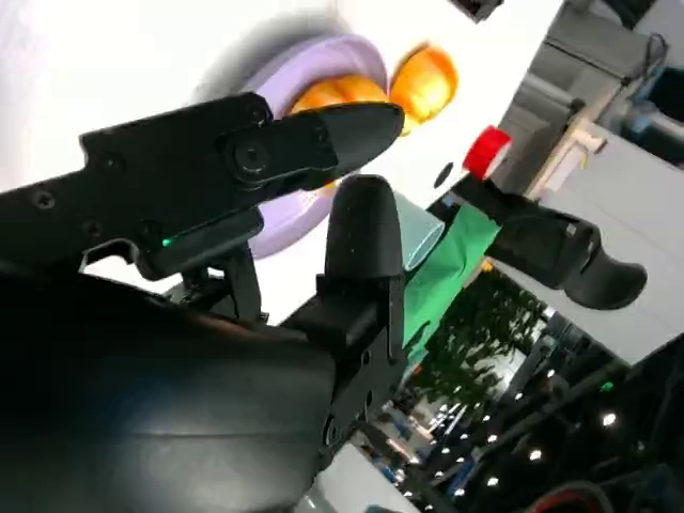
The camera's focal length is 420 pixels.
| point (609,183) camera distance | 78.6 inches |
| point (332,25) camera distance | 11.6 inches |
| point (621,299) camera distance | 53.0 inches |
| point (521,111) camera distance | 76.8 inches |
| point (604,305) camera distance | 53.9 inches |
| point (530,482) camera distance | 174.7 inches |
